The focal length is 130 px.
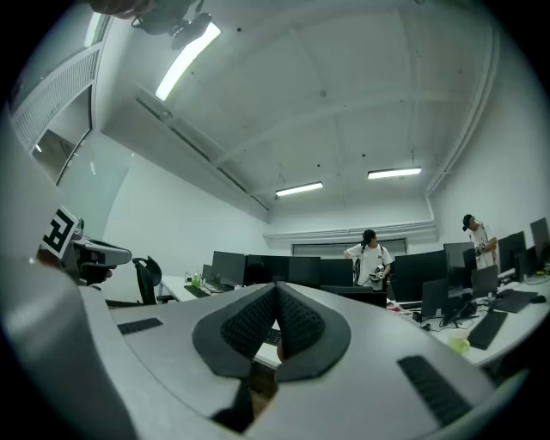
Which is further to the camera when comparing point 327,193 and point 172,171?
point 327,193

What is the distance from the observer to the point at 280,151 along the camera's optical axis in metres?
2.760

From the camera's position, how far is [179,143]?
2215mm

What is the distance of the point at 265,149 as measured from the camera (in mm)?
2751

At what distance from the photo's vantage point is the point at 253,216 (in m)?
4.284

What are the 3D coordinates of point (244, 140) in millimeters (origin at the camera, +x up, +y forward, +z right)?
(1651, 2455, -670)

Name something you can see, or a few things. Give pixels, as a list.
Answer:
- keyboard (270,338)

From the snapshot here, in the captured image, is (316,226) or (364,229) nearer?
(364,229)

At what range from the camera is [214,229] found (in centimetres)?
280.8

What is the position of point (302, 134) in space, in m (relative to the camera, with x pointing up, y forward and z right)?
(1.677, 2.292, 0.512)

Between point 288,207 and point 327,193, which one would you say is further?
point 288,207

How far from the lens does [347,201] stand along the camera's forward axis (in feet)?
11.680

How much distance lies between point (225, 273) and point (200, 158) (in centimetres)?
279.9

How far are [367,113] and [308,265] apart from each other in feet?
8.697

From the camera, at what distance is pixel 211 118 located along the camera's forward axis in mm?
2000

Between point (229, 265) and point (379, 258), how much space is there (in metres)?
2.001

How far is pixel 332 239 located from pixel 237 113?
12.410 feet

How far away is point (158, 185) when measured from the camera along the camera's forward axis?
183.1 centimetres
